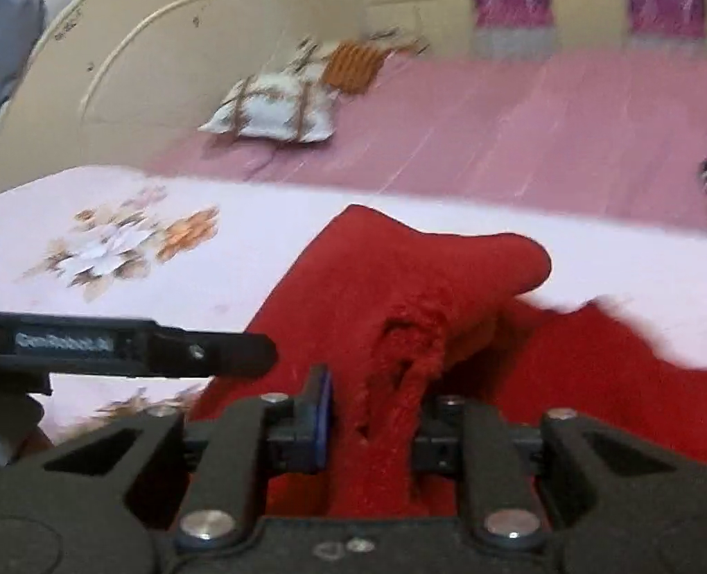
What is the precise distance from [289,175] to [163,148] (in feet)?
1.651

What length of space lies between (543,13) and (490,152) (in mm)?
1446

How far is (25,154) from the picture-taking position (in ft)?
3.649

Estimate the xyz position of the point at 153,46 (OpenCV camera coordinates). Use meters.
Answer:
(-0.625, -0.736, 1.393)

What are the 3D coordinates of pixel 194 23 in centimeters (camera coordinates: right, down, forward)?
(-53.5, -86.7, 150.3)

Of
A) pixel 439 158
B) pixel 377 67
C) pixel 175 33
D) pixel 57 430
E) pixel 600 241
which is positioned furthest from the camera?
pixel 377 67

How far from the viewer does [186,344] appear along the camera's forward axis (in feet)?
0.629

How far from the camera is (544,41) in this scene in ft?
7.089

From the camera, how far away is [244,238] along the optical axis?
49.9 centimetres

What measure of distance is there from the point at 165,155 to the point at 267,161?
384 mm

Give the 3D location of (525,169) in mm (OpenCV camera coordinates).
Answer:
(350, -238, 998)

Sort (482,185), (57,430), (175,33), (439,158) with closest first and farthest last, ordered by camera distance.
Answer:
(57,430) → (482,185) → (439,158) → (175,33)

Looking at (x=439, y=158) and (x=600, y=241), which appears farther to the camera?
(x=439, y=158)

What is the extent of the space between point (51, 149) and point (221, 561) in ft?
4.687

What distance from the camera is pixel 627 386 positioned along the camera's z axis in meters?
0.242

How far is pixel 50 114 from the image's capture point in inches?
45.21

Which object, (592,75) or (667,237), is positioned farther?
(592,75)

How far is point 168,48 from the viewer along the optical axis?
144.0cm

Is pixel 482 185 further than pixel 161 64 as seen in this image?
No

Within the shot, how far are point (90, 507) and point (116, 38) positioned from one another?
1.564 metres

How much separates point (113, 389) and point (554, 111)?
1.212 metres

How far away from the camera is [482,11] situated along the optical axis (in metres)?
2.200

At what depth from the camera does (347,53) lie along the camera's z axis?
6.057 ft
